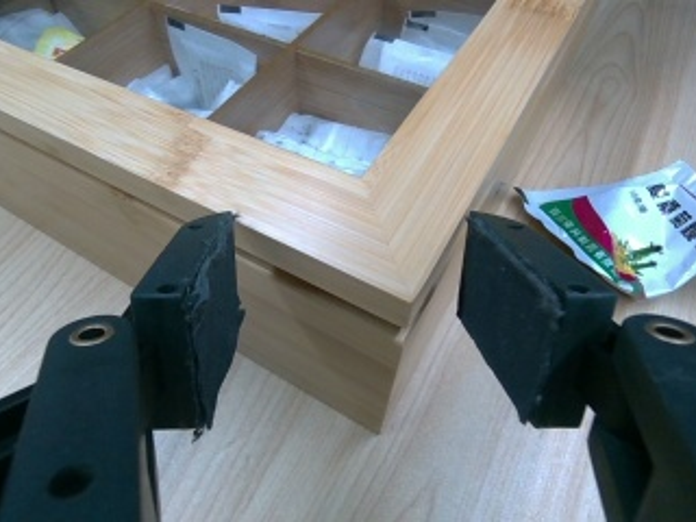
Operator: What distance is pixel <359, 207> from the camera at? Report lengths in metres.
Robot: About 0.103 m from the camera.
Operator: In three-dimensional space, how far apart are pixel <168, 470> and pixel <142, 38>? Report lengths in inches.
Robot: I get 6.5 in.
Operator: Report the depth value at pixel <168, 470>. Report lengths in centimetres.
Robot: Pixel <168, 470> sits about 15.4 cm away.
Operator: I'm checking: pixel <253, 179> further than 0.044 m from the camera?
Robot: yes
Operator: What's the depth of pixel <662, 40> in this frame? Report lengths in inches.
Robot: Looks like 12.0 in.
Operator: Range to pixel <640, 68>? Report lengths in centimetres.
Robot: Looks like 28.7 cm.
